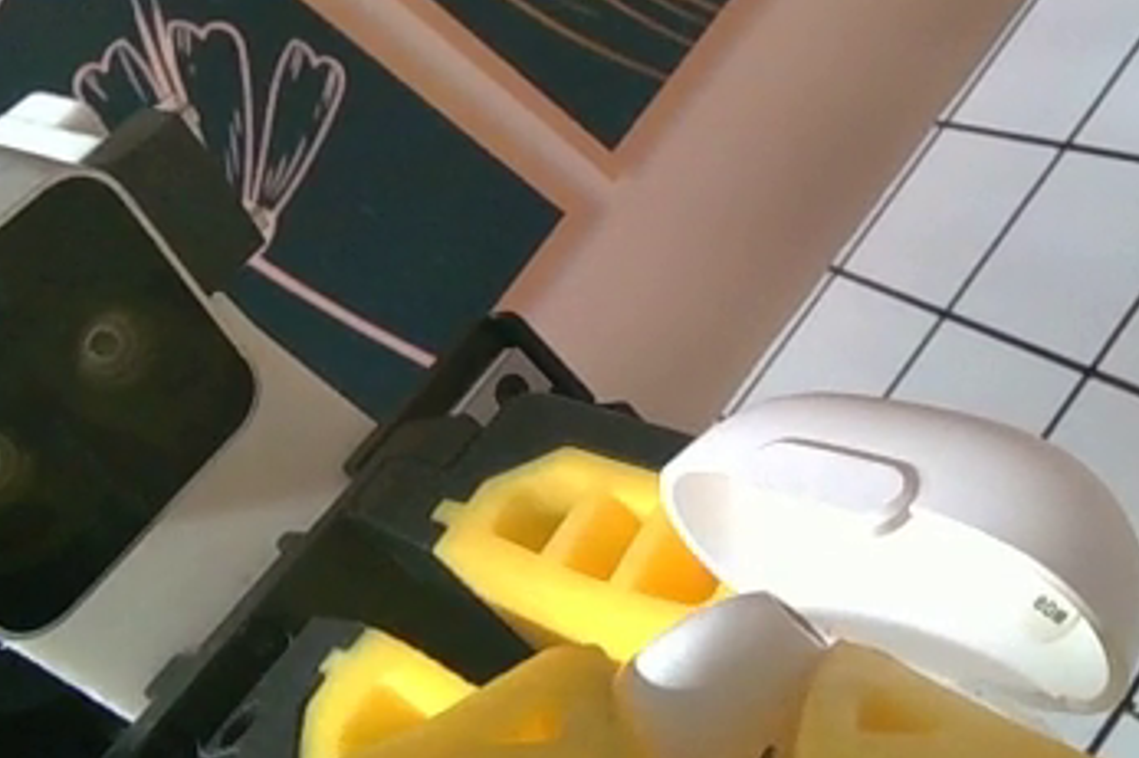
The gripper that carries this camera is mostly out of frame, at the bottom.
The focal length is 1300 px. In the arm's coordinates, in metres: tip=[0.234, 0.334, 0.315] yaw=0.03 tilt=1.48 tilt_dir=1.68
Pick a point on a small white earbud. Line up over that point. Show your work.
Small white earbud: at (710, 697)
Where the gripper would land: (713, 731)
Error right in the picture: about 0.004 m
Error up in the picture: about -0.001 m
Picture right, in the arm's axes = (cos(yaw), sin(yaw)) = (cos(0.03), sin(0.03)) = (1.000, 0.030)
Picture up, in the arm's axes = (-sin(yaw), cos(yaw)) = (-0.030, 1.000)
Move = error right * picture right + error up * picture up = 0.004 * (1.000, 0.030) + (-0.001) * (-0.030, 1.000) = (0.004, -0.001) m
New position = tip + move = (0.234, 0.334) + (0.004, -0.001) = (0.238, 0.333) m
Distance to move = sqrt(0.004^2 + (-0.001)^2) = 0.004 m
Lined up to begin with (within 0.02 m)? 0.004 < 0.02, so yes
